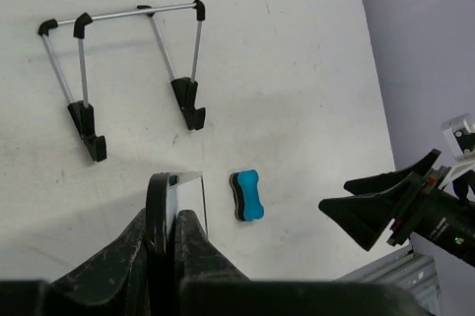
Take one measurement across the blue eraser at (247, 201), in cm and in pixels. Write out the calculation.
True span ≈ 6.8 cm
Edges: (243, 172), (251, 219)
Span in the image = sqrt((251 - 243)^2 + (219 - 172)^2) = 48 px
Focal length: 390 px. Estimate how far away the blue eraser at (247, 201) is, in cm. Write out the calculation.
Depth = focal length * true span / span in the image = 390 * 6.8 / 48 = 55.2 cm
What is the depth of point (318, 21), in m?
0.699
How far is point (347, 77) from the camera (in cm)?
72.8
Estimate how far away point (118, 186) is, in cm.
47.2
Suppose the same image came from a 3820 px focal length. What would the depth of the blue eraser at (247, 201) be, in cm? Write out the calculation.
Depth = focal length * true span / span in the image = 3820 * 6.8 / 48 = 541.2 cm
